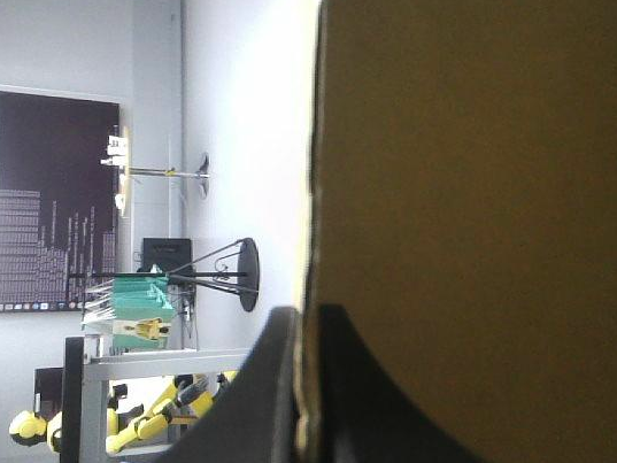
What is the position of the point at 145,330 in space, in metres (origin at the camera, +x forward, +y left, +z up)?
(3.039, 0.861, -0.520)

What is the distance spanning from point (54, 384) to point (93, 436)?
266.0 cm

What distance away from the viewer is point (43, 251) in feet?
13.484

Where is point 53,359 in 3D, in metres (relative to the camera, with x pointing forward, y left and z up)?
(4.044, 1.779, -0.887)

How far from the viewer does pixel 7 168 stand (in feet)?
13.338

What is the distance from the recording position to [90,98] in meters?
4.367

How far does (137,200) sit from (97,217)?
0.343 meters

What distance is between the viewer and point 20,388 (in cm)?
394.0

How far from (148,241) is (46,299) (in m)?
0.833

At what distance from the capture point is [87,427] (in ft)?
4.624

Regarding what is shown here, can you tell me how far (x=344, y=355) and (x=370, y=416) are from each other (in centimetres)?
1.7

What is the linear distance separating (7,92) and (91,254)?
4.341ft

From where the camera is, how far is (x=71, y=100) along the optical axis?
4272 millimetres

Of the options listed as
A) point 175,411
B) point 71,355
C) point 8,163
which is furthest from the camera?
point 8,163

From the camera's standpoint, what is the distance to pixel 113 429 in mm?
2883

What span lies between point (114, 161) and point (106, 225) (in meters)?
0.495

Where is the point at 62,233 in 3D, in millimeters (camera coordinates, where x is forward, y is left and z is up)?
(4181, 1801, -14)

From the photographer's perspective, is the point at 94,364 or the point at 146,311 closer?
the point at 94,364

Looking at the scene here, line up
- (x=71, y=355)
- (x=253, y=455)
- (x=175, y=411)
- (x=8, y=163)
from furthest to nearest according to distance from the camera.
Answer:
(x=8, y=163), (x=175, y=411), (x=71, y=355), (x=253, y=455)

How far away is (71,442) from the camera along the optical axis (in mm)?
1367

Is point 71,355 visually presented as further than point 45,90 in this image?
No

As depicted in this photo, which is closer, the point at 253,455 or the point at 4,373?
the point at 253,455

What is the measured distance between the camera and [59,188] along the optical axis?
4.197 metres
